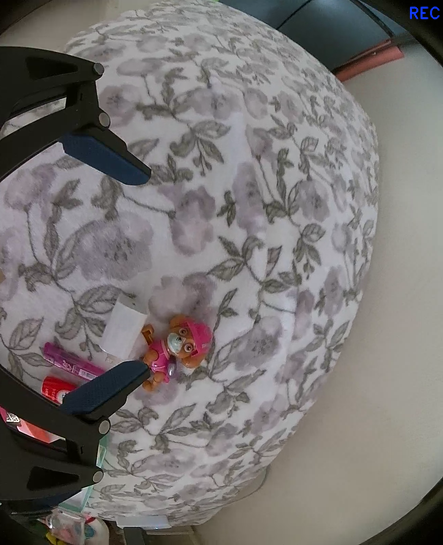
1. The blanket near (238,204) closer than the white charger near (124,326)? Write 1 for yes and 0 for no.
0
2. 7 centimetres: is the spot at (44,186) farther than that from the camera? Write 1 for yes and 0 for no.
1
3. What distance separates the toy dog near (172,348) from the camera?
About 16.8 centimetres
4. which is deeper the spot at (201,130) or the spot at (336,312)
The spot at (336,312)
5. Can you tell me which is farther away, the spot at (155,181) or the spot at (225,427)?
The spot at (225,427)
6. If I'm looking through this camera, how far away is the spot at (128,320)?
About 14.4 centimetres
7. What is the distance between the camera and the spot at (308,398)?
About 27.6 centimetres
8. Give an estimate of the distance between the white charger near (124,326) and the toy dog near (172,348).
About 4.8 centimetres
